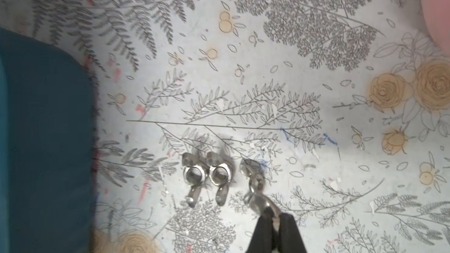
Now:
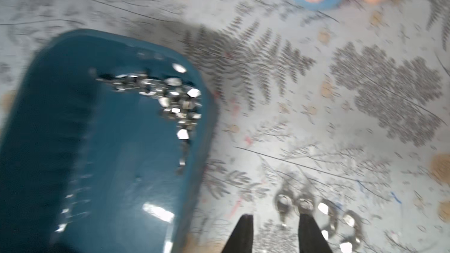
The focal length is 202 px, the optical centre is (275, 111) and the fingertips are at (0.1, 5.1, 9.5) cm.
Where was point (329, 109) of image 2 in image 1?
[233, 47]
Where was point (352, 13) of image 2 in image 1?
out of view
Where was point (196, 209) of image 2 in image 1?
[98, 203]
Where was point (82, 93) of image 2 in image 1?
out of view
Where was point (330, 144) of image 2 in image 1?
[242, 91]
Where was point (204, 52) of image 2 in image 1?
[59, 6]
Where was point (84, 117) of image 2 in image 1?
out of view
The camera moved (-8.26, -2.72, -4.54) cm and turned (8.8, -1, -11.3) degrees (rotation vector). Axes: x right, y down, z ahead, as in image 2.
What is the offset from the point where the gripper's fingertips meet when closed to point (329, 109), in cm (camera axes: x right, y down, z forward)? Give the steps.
Same point in image 1: (233, 47)
Lens distortion: small
With the camera's turn undone = (233, 47) rotated by (-8.8, 1, 11.3) degrees = (248, 73)
Parallax in x = 248 − 329 = -81 px
Pixels from centre = 248 − 275 = -27 px
Depth = (focal length × move right − pixels from centre × move ahead) ÷ parallax = (202 × (-8.26) − (-27) × (-4.54)) ÷ (-81) = (-1668.52 − 122.58) ÷ (-81) = -1791.1 ÷ (-81) = 22.1 cm
Right of the camera = (x − centre x) × depth ÷ focal length = (329 − 275) × 22.1 ÷ 202 = 5.9 cm
Down from the camera = (y − centre y) × depth ÷ focal length = (109 − 111) × 22.1 ÷ 202 = -0.2 cm
From the fingertips = (right, down, depth) − fingertips = (5.9, -0.2, 22.1) − (0.1, 5.1, 9.5) = (5.8, -5.3, 12.6) cm
Between the fingers? no
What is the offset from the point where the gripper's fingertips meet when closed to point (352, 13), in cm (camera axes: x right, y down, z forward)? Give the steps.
Same point in image 1: out of view, so can't triangulate
Estimated depth ≈ 23.1 cm
Right of the camera ≈ 8.8 cm
Down from the camera ≈ -10.4 cm
From the fingertips = (right, down, depth) − fingertips = (8.8, -10.4, 23.1) − (0.1, 5.1, 9.5) = (8.7, -15.5, 13.6) cm
Between the fingers? no
